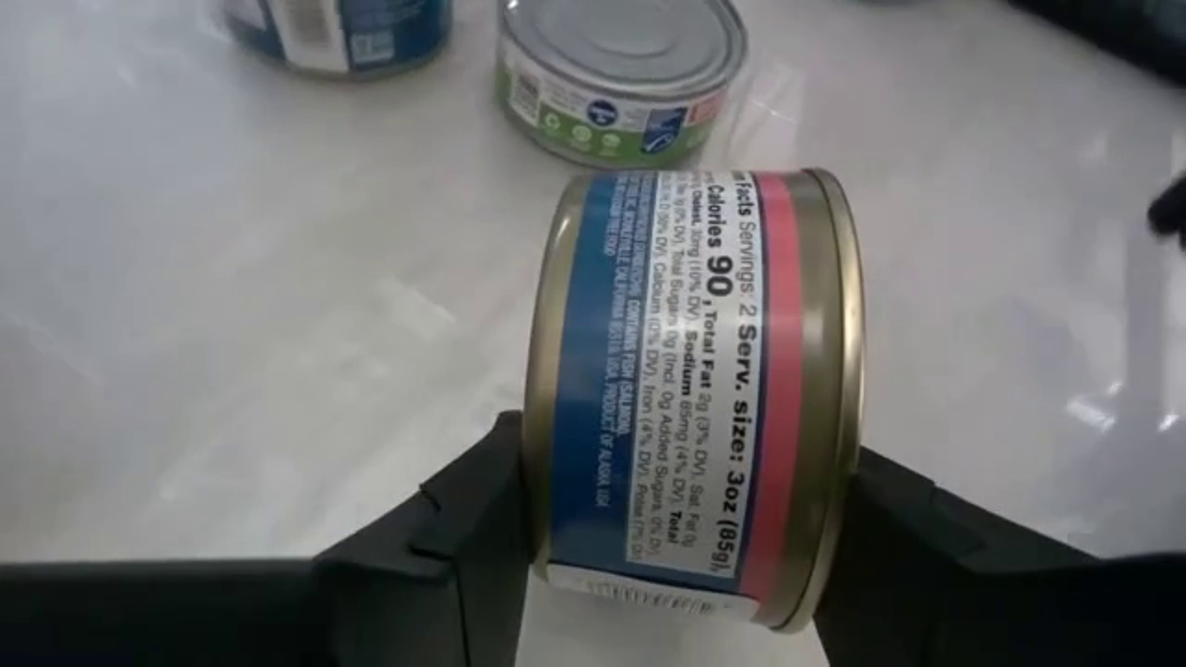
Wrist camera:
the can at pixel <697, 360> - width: 1.7 inches
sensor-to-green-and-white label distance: 7.7 inches
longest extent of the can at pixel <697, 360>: 2.7 inches
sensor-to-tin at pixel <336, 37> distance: 7.6 inches
